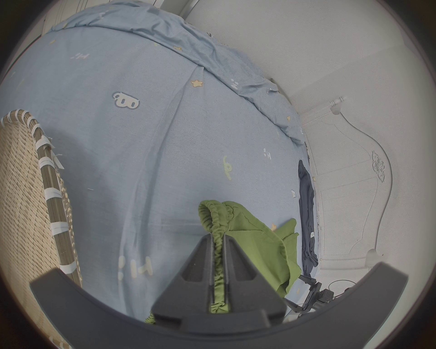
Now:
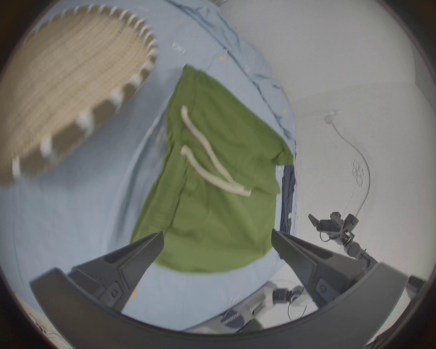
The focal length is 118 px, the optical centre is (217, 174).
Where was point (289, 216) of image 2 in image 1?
[312, 235]
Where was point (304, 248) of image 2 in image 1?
on the gripper
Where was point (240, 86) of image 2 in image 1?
[229, 113]
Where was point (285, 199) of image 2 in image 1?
[305, 223]
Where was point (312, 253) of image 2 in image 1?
on the gripper
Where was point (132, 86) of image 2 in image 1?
moved
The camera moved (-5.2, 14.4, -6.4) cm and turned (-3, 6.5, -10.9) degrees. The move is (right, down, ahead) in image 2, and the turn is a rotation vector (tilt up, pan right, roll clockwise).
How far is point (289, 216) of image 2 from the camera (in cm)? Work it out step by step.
Same point in image 1: (312, 235)
Lens distortion: too large to triangulate
Depth ≈ 65.6 cm
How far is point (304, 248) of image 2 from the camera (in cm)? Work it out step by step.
Same point in image 1: it moves with the camera, so can't triangulate
Depth ≈ 5.5 cm
